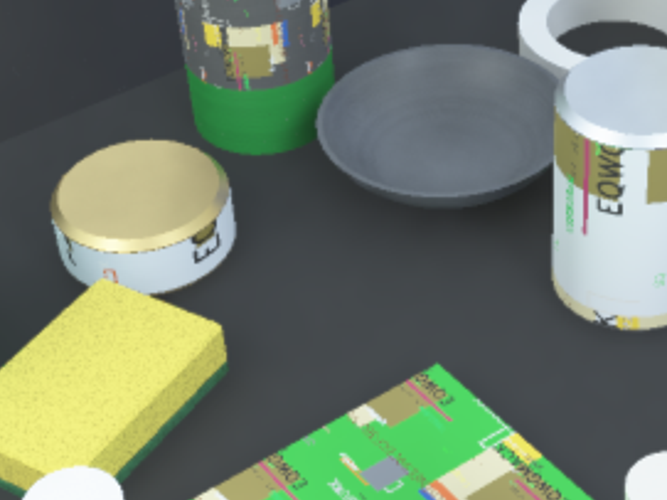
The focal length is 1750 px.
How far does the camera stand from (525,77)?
35.85 inches

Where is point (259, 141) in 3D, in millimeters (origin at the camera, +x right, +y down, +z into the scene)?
(-38, -56, 910)

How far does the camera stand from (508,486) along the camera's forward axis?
711 millimetres

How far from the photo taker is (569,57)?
0.920m

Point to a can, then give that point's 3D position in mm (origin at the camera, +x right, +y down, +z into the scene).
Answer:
(143, 215), at (-88, -16, 826)

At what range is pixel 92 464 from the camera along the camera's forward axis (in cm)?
71.9

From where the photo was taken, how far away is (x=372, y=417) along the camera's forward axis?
74.8cm

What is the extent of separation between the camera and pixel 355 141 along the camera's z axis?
899 millimetres

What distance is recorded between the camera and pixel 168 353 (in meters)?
0.762

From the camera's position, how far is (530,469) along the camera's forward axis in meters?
0.717
